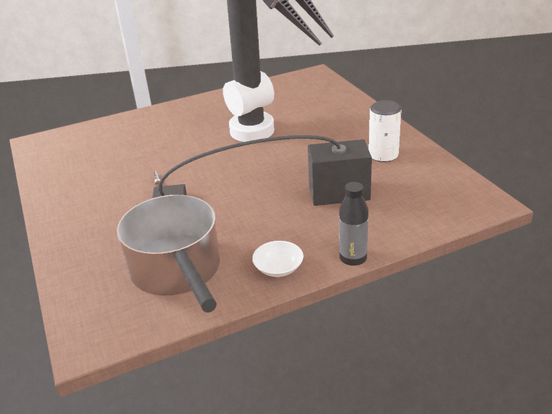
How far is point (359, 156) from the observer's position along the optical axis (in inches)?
46.50

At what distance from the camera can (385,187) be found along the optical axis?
4.185ft

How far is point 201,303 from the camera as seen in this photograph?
2.812 ft

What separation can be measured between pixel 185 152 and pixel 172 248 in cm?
36.7

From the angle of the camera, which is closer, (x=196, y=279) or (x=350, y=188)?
(x=196, y=279)

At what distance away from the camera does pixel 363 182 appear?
1213 millimetres

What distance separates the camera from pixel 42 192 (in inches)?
52.93

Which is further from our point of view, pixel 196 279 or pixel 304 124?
pixel 304 124

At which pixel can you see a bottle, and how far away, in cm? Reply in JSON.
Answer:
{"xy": [353, 225], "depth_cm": 103.1}

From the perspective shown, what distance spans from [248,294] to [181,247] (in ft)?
0.61

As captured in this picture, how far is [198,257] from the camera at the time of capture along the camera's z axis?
1028 millimetres

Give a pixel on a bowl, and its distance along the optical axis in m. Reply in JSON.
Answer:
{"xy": [277, 258], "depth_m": 1.105}

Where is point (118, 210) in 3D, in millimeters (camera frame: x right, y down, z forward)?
(-327, 6, 1269)

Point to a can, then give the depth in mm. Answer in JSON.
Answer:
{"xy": [384, 130], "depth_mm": 1307}

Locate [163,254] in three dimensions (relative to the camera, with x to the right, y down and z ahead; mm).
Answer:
(-183, 78, 994)

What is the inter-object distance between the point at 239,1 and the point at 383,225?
56.0cm

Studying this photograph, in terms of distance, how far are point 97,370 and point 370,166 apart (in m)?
0.62

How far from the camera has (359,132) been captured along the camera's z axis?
4.840 feet

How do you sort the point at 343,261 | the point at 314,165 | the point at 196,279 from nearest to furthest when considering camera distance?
the point at 196,279 → the point at 343,261 → the point at 314,165

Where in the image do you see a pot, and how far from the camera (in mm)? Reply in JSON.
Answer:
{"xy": [170, 233], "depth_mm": 1174}

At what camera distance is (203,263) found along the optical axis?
104.5 centimetres
